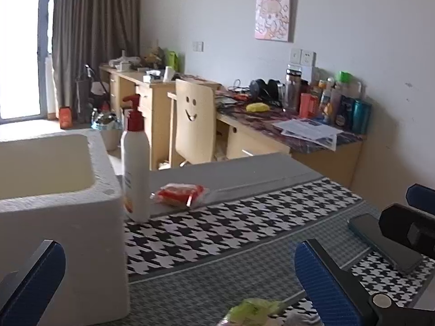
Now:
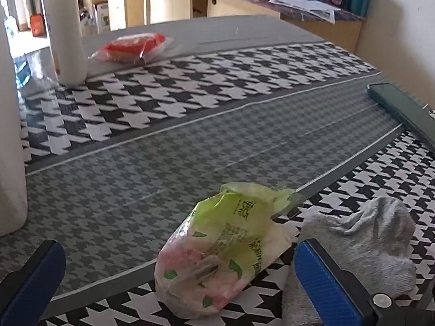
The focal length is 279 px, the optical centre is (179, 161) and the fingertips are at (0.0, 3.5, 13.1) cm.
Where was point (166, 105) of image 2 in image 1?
[206, 245]
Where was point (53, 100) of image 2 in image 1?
[128, 232]
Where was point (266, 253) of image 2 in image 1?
out of view
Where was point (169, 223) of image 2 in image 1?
[213, 318]
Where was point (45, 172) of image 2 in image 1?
[135, 285]
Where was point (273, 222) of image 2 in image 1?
[269, 318]
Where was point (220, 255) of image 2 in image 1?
out of view
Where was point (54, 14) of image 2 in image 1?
[135, 174]
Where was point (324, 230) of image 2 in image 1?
[298, 322]
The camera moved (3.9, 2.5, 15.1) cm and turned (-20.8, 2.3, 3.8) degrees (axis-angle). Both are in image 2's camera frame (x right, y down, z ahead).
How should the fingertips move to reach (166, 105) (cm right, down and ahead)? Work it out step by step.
In image 1: (206, 245)
Lens distortion: too large to triangulate
Estimated depth ≈ 25.6 cm
Right of the camera = (x - centre x) * depth / focal length = (166 - 179) * 25.6 / 279 = -1.2 cm
Down from the camera = (y - centre y) * depth / focal length = (105 - 161) * 25.6 / 279 = -5.1 cm
From the fingertips = (right, down, depth) - fingertips = (-1.2, -5.1, 25.6) - (0.0, 3.5, 13.1) = (-1.2, -8.6, 12.5) cm
Between the fingers? no
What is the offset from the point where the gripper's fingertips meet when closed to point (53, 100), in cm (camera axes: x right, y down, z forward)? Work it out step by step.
In image 1: (128, 232)
Lens distortion: too large to triangulate
Estimated depth ≈ 26.4 cm
Right of the camera ≈ -13.1 cm
Down from the camera ≈ -6.3 cm
From the fingertips = (right, down, depth) - fingertips = (-13.1, -6.3, 26.4) - (0.0, 3.5, 13.1) = (-13.1, -9.8, 13.3) cm
Between the fingers? no
